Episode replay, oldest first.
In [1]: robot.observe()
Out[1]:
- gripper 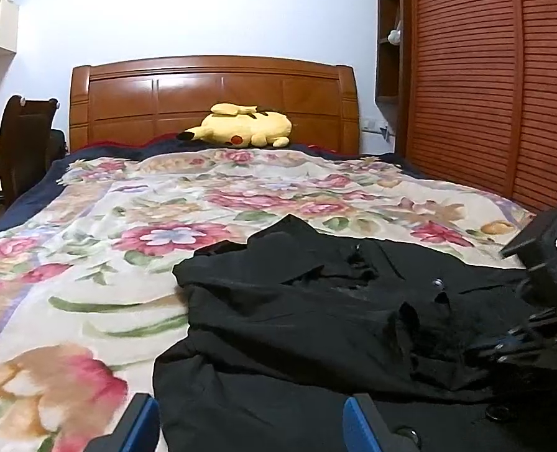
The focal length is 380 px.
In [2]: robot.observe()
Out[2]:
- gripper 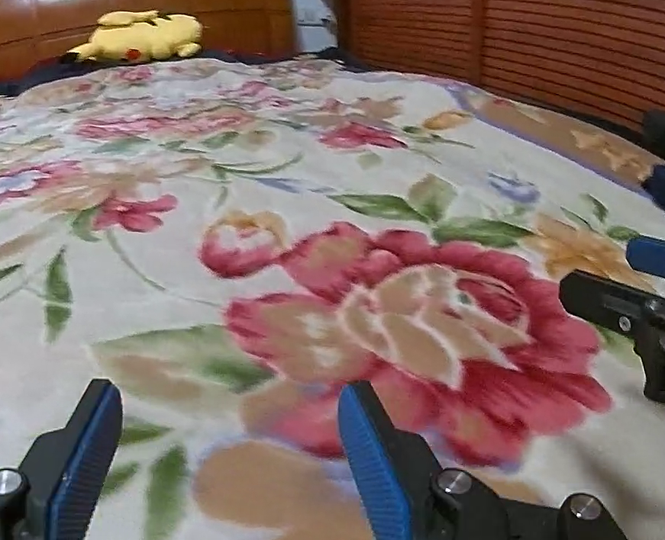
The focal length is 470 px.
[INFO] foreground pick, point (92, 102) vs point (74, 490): point (74, 490)
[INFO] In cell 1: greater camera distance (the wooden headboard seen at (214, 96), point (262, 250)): the wooden headboard seen at (214, 96)
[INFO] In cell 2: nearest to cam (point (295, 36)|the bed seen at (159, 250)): the bed seen at (159, 250)
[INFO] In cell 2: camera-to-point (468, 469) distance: 20 centimeters
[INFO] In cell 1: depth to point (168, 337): 35 centimeters
